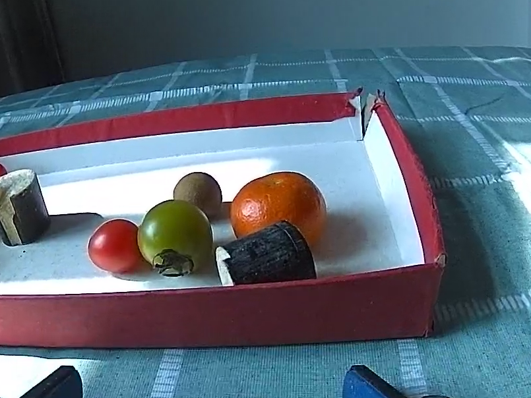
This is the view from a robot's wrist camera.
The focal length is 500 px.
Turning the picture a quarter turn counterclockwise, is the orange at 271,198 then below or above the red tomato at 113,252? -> above
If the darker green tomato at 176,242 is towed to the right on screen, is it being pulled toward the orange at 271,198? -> yes
